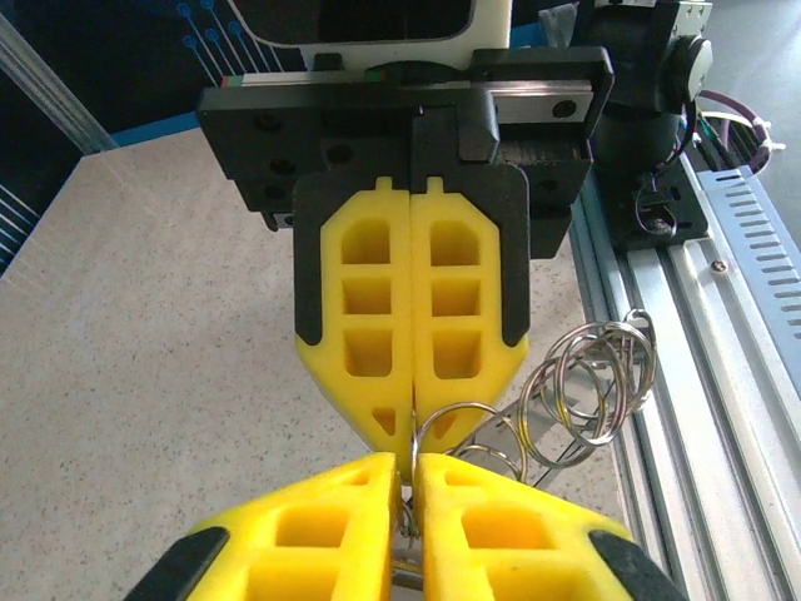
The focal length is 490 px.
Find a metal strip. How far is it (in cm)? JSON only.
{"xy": [23, 65], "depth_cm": 70.4}
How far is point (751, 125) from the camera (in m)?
0.419
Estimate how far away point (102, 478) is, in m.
0.401
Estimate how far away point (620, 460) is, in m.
0.304
